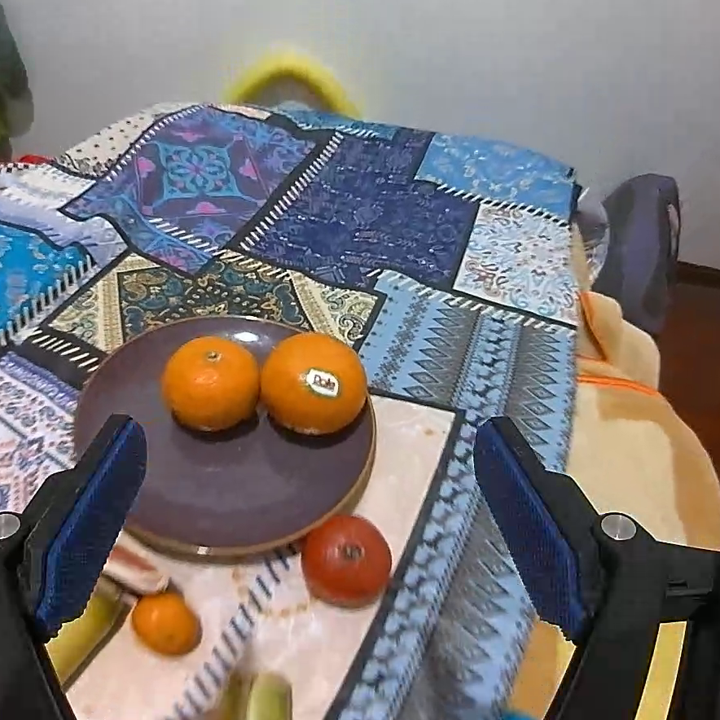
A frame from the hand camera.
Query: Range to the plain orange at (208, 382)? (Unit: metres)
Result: I'd estimate 0.30 m.
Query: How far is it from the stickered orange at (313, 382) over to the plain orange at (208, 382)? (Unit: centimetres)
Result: Just about 6 cm.
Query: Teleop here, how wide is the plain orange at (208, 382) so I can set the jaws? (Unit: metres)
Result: Roughly 0.06 m.
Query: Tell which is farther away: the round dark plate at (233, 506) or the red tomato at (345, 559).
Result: The round dark plate is further.
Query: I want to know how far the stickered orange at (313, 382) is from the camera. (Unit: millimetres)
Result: Its depth is about 292 mm.
